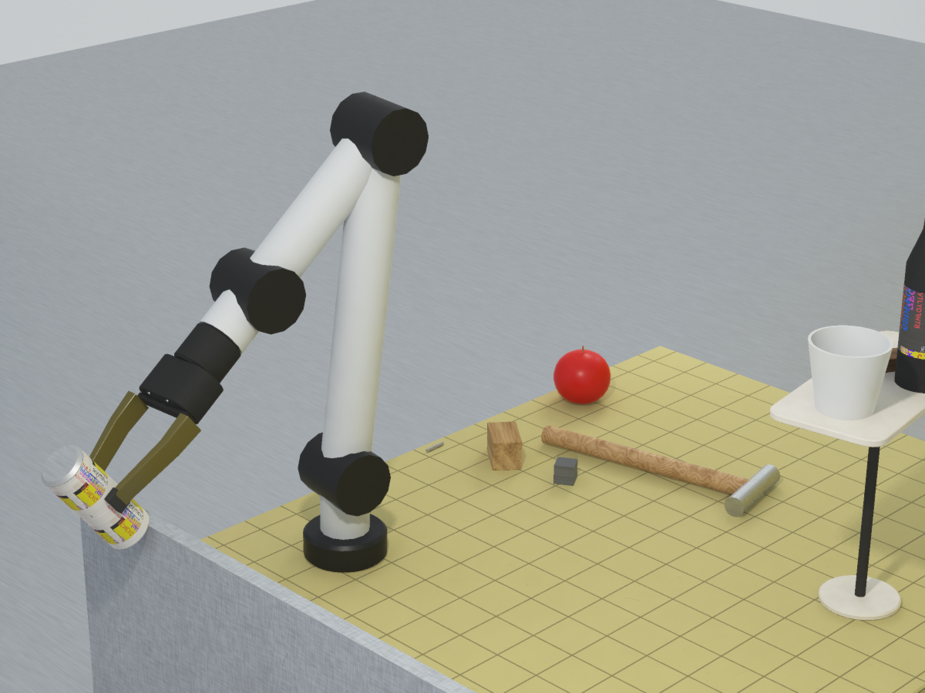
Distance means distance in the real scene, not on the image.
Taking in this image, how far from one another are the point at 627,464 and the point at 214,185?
342.7cm

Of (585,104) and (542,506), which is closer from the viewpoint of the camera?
(542,506)

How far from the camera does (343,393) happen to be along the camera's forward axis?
226.0 cm

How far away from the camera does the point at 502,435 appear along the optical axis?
257.6 centimetres

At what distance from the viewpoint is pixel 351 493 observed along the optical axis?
7.489 feet

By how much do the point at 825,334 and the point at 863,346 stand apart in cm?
4.3

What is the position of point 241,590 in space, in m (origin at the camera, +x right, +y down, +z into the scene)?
(-0.232, 0.256, 2.060)

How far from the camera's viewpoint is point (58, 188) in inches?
227.47

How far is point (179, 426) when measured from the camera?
2.110 metres

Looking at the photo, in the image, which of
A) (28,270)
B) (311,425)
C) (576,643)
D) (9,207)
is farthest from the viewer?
(9,207)

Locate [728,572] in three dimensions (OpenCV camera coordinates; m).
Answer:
(0.316, 0.268, 2.326)

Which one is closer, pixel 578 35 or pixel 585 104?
pixel 585 104

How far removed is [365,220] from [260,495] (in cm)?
185.7

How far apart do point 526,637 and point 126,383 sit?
96.45 inches

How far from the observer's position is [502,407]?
4.372 metres

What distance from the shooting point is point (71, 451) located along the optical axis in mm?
2081

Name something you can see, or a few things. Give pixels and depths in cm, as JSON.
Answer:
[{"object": "cup", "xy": [848, 369], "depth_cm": 203.4}, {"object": "block", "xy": [565, 471], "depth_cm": 252.6}]

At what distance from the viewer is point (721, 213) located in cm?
560.6
